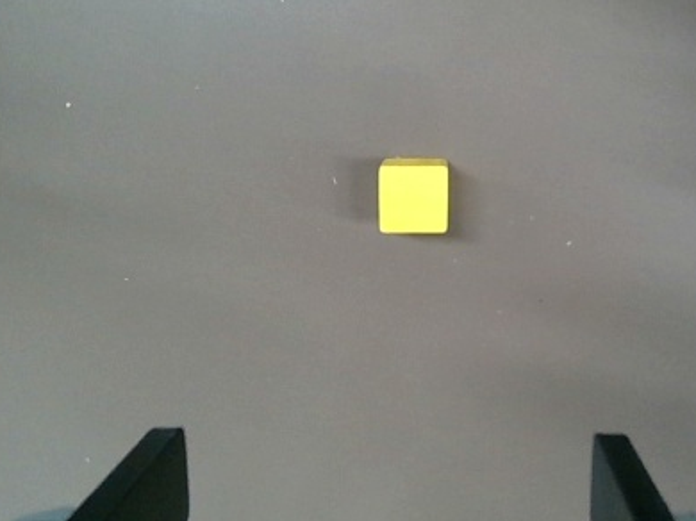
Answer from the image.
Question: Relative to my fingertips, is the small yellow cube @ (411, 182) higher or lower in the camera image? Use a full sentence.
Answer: In the camera image, the small yellow cube @ (411, 182) appears higher than the fingertips.

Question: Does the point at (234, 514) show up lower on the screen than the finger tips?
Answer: Yes.

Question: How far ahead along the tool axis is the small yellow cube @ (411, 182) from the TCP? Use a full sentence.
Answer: The forward distance from the fingertips along the approach axis to the small yellow cube @ (411, 182) is 34.0 centimeters.

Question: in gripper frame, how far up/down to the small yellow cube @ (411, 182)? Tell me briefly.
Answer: It's 3.2 centimeters up.

